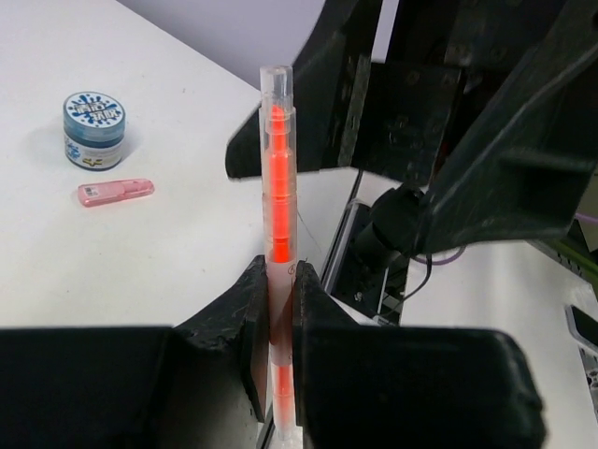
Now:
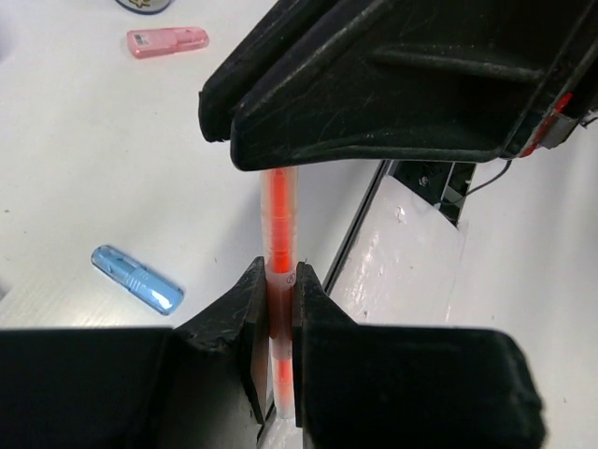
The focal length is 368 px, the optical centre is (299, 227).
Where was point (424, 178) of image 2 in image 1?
[359, 293]
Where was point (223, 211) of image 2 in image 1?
hidden
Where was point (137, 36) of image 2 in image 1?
[88, 189]
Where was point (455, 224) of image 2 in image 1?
hidden
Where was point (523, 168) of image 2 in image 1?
[450, 275]
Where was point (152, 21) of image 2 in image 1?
[103, 176]
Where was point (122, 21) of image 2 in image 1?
[75, 178]
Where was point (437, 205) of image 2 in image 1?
[376, 317]
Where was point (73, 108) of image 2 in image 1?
[17, 255]
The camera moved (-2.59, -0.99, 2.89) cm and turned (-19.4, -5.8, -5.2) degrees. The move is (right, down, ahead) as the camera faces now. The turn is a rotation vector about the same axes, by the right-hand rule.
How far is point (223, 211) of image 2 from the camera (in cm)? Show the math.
In image 1: hidden, so can't triangulate
Estimated depth ≈ 37.2 cm
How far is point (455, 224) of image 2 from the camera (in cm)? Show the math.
In image 1: hidden, so can't triangulate
Estimated depth ≈ 48.7 cm
